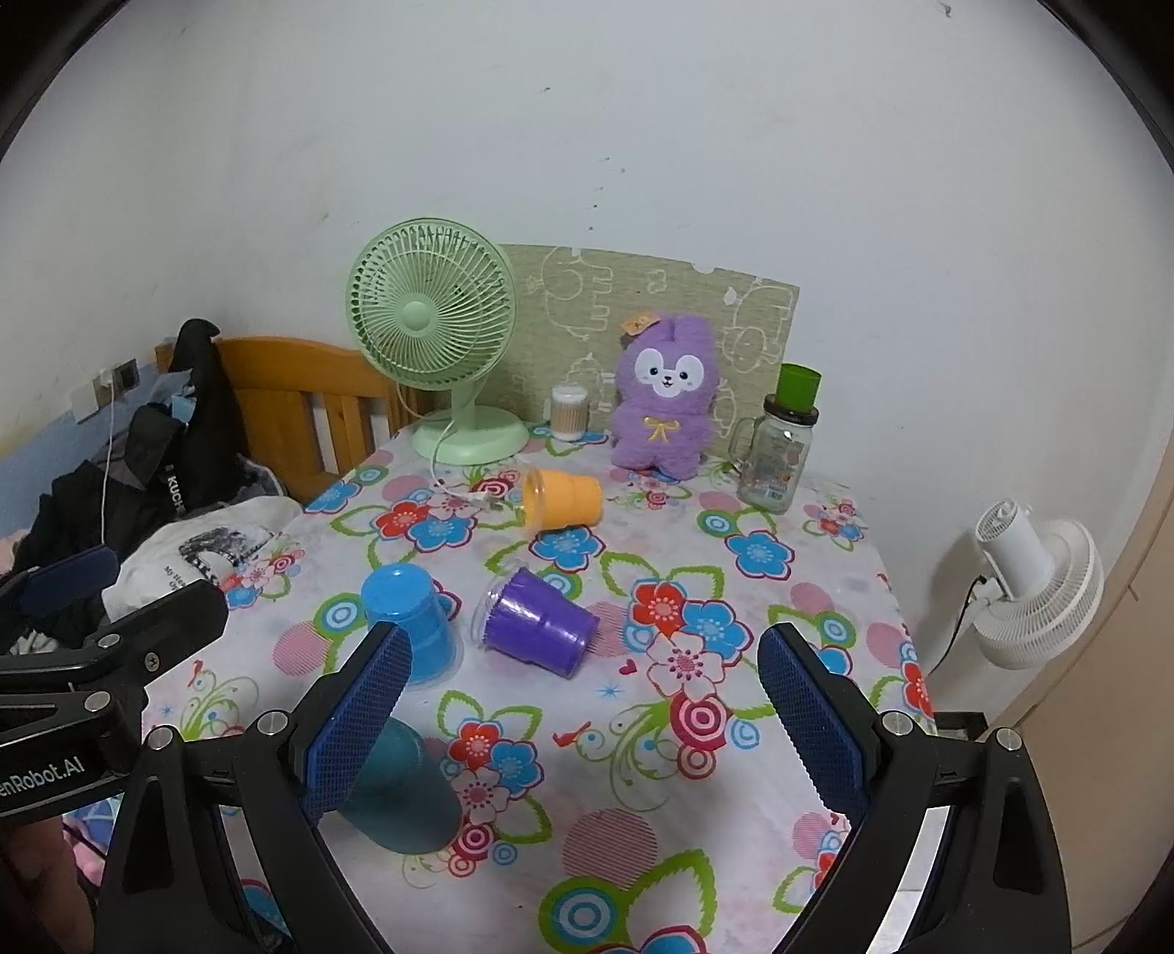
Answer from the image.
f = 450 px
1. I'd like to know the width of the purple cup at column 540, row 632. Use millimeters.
82
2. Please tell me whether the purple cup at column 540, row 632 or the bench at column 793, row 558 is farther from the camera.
bench
